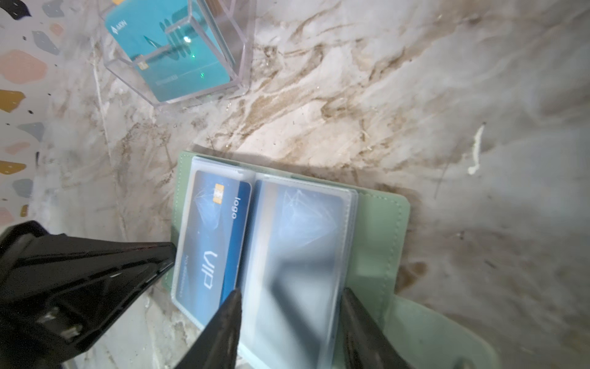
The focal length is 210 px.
which farther the teal card located at (169,54) or pixel (73,228): Pixel (73,228).
pixel (115,217) range from camera: 22.2 cm.
dist pixel (115,217) to the teal card located at (169,54): 17.7 cm.
